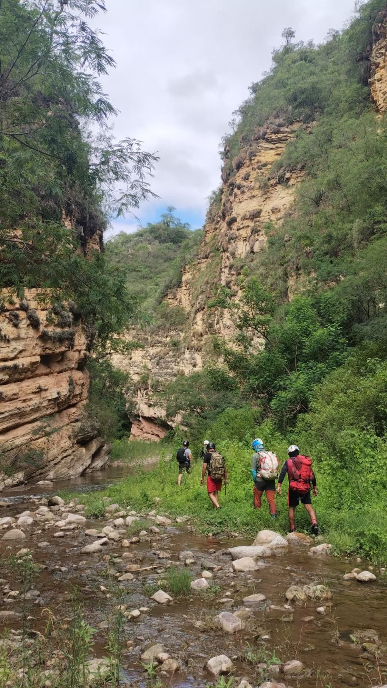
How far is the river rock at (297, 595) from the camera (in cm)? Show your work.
Opposite edges: (284, 595), (306, 595)
True size ≈ 23.1 cm
Size in the image = 306 - 284 = 22 px
Focal length ≈ 400 px
Depth = focal length * true size / size in the image = 400 * 23.1 / 22 = 420.0 cm
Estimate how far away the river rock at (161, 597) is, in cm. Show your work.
Opposite edges: (154, 593), (170, 603)
True size ≈ 20.5 cm
Size in the image = sqrt((170 - 154)^2 + (603 - 593)^2) = 19 px
Depth = focal length * true size / size in the image = 400 * 20.5 / 19 = 431.6 cm
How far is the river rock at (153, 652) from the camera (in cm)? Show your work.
Opposite edges: (160, 643), (143, 662)
True size ≈ 21.2 cm
Size in the image = sqrt((160 - 143)^2 + (662 - 643)^2) = 25 px
Depth = focal length * true size / size in the image = 400 * 21.2 / 25 = 339.2 cm
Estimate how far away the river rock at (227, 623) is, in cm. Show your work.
Opposite edges: (215, 622), (243, 622)
True size ≈ 26.8 cm
Size in the image = 243 - 215 = 28 px
Depth = focal length * true size / size in the image = 400 * 26.8 / 28 = 382.9 cm
